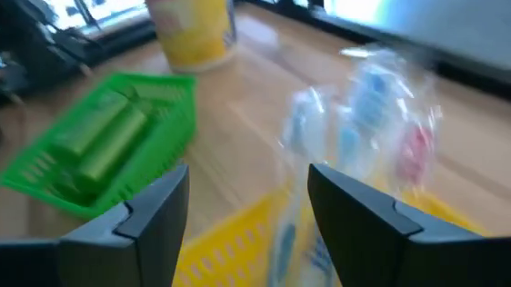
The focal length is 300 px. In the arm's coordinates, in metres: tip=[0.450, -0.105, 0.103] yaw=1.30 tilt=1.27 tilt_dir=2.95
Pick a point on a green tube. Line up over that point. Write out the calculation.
Green tube: at (109, 152)
Spot straight below the gripper: (279, 259)
Error right in the image ≈ -0.124 m
Error up in the image ≈ 0.099 m
Image right, in the arm's axes = (cos(yaw), sin(yaw)) = (cos(1.30), sin(1.30)) = (0.267, 0.964)
Image up, in the arm's axes = (-sin(yaw), cos(yaw)) = (-0.964, 0.267)
Move = error right · image right + error up · image up = -0.124 · (0.267, 0.964) + 0.099 · (-0.964, 0.267) = (-0.129, -0.093) m
Goal = tip + move = (0.450, -0.105) + (-0.129, -0.093) = (0.321, -0.198) m
Length of the move = √((-0.129)² + (-0.093)²) = 0.159 m
Already lined up (within 0.02 m)? 0.159 ≥ 0.02, so no
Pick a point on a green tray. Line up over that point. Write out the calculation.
Green tray: at (31, 173)
Spot straight below the gripper: (279, 259)
Error right in the image ≈ -0.192 m
Error up in the image ≈ 0.089 m
Image right, in the arm's axes = (cos(yaw), sin(yaw)) = (cos(1.30), sin(1.30)) = (0.267, 0.964)
Image up, in the arm's axes = (-sin(yaw), cos(yaw)) = (-0.964, 0.267)
Move = error right · image right + error up · image up = -0.192 · (0.267, 0.964) + 0.089 · (-0.964, 0.267) = (-0.137, -0.161) m
Goal = tip + move = (0.450, -0.105) + (-0.137, -0.161) = (0.313, -0.266) m
Length of the move = √((-0.137)² + (-0.161)²) = 0.211 m
Already lined up (within 0.02 m)? 0.211 ≥ 0.02, so no
